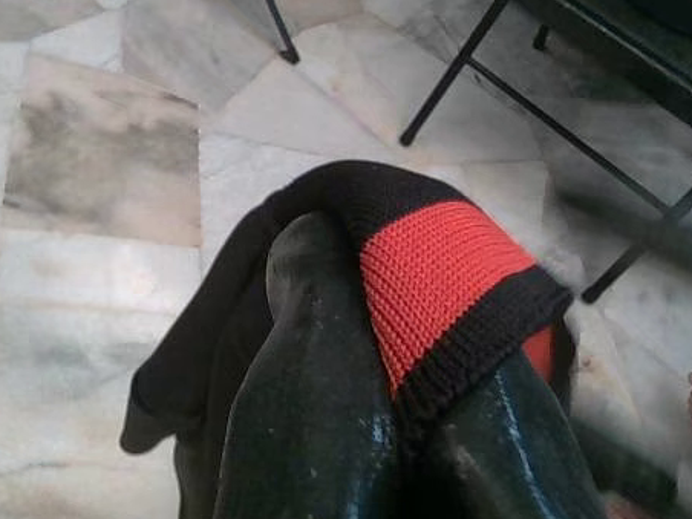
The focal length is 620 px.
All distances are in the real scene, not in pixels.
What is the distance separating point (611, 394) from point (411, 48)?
2.384 feet

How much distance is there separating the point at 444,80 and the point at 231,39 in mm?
419

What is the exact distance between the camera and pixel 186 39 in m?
1.133

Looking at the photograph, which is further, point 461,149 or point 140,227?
point 461,149

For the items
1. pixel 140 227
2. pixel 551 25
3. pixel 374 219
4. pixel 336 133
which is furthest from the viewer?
pixel 336 133

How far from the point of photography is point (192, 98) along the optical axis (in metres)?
1.068

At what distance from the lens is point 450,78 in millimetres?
1035

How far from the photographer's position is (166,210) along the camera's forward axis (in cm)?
95.9

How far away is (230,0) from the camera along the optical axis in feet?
3.919

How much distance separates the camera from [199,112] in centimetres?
105.9

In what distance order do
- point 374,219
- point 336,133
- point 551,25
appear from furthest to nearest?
point 336,133, point 551,25, point 374,219

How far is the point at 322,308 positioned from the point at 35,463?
2.779ft

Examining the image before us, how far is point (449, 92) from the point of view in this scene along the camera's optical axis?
117.5 cm

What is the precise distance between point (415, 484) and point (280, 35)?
113.6cm

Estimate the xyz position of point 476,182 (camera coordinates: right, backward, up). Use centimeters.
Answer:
(23.0, -108.5, 13.4)

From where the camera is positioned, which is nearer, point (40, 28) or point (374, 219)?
point (374, 219)

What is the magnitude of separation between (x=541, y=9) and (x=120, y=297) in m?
0.700

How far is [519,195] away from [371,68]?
37.1 cm

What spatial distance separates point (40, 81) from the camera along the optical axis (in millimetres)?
1035

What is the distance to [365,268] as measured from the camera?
0.232 ft

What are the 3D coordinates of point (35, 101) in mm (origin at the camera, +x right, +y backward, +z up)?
(-529, -1013, 268)

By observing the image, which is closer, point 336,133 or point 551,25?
point 551,25

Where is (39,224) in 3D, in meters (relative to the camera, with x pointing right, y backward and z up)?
(-0.466, -0.913, 0.052)
